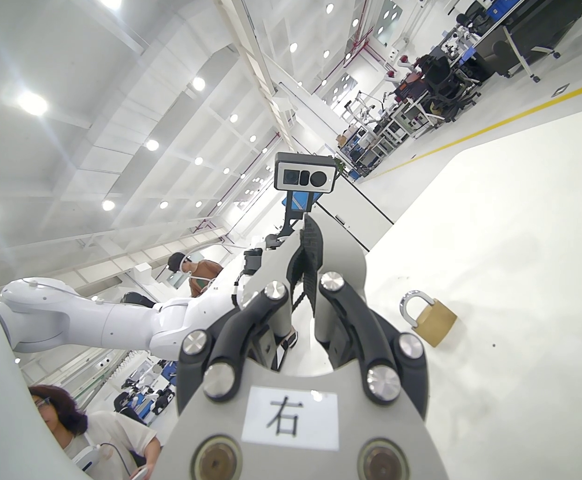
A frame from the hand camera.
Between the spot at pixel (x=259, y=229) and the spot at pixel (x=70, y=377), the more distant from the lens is the spot at pixel (x=259, y=229).
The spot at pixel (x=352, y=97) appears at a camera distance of 5.62 meters.
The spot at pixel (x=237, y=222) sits 6.10 meters from the camera.
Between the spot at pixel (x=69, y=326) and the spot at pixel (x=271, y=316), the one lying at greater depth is the spot at pixel (x=69, y=326).
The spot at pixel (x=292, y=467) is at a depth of 0.05 meters.
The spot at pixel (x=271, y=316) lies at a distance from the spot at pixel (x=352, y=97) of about 6.94 meters.
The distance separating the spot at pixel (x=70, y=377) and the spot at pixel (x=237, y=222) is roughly 4.60 meters.
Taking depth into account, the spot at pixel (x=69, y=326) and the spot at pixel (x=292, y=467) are 0.57 meters apart.
